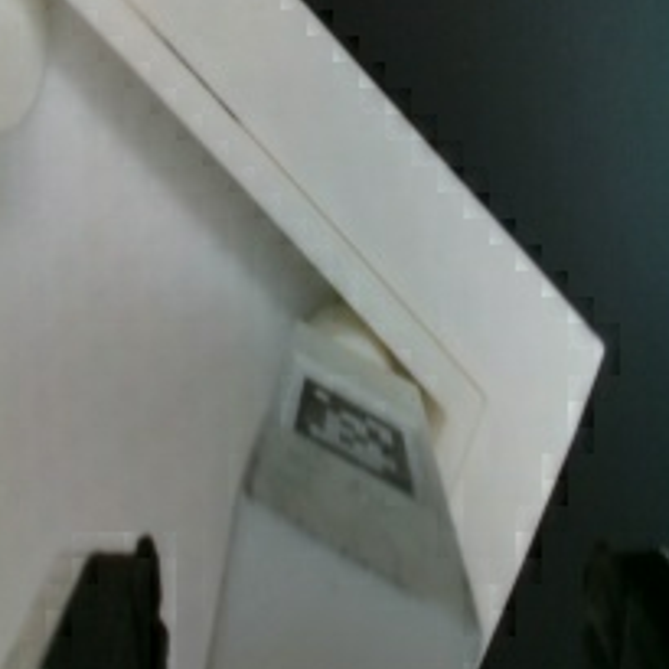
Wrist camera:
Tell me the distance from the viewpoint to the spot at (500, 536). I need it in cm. 12.6 centimetres
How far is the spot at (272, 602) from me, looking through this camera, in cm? 6.2 centimetres
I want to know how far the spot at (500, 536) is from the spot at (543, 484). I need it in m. 0.012 metres
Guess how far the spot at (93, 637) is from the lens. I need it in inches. 2.7 inches
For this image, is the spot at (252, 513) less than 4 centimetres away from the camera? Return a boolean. false
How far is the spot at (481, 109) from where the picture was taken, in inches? 5.6 inches
